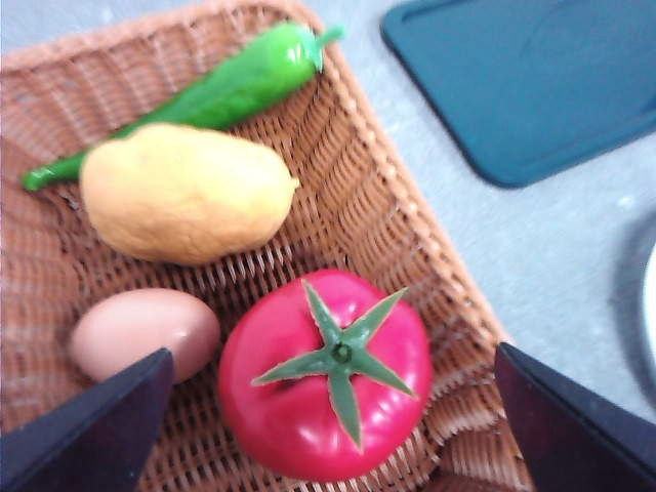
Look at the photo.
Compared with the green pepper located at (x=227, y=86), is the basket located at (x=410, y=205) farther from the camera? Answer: no
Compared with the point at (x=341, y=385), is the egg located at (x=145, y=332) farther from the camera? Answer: yes
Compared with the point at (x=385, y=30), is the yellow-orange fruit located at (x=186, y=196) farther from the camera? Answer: no
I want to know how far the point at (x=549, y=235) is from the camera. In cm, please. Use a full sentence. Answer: The point at (x=549, y=235) appears at a camera distance of 27.7cm.
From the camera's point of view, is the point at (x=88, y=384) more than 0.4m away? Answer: no
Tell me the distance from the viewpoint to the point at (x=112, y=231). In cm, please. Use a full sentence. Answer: The camera is separated from the point at (x=112, y=231) by 20.7cm.
